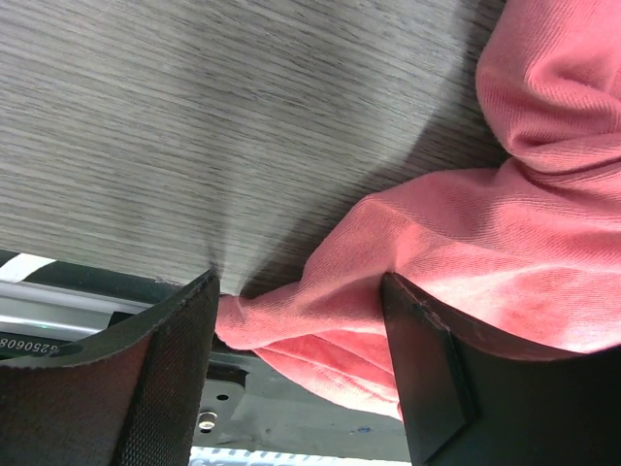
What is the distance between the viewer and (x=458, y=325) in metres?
0.091

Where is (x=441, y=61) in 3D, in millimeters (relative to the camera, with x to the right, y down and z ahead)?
(36, -48, 105)

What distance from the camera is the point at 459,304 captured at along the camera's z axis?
156 mm

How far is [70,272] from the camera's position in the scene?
0.164 m

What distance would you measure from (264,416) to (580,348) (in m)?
0.168

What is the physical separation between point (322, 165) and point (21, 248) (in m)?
0.110

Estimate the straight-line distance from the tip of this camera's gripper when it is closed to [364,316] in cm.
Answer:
2.9

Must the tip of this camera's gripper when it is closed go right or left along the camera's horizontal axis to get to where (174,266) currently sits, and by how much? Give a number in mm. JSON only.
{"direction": "left", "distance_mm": 49}

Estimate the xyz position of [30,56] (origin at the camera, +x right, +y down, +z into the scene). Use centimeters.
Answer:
(-7.1, -4.5, 9.5)

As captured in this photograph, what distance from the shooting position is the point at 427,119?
11.6 centimetres

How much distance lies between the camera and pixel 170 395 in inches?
3.73

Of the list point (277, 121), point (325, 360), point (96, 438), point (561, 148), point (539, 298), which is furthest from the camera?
point (325, 360)

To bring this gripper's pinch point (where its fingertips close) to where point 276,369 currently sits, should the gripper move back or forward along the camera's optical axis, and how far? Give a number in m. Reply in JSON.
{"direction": "forward", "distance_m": 0.044}

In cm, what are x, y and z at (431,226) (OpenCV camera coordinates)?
(3.8, -0.3, 11.9)

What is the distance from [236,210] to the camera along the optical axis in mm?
131

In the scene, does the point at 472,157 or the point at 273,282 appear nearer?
the point at 472,157

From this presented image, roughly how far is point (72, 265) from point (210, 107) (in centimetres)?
10.3

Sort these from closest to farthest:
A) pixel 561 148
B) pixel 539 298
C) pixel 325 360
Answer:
pixel 561 148, pixel 539 298, pixel 325 360

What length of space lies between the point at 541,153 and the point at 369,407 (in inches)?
6.78

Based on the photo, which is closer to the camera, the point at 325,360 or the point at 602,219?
the point at 602,219

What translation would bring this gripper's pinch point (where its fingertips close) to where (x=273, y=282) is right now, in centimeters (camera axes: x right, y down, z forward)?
(-1.2, 0.1, 0.6)

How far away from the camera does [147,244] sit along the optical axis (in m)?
0.137

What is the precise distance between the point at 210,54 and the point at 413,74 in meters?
0.056

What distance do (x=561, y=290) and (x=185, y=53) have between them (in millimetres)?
154

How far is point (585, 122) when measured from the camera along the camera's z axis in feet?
0.298

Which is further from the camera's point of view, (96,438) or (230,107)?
(230,107)

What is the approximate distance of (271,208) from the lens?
0.132 m
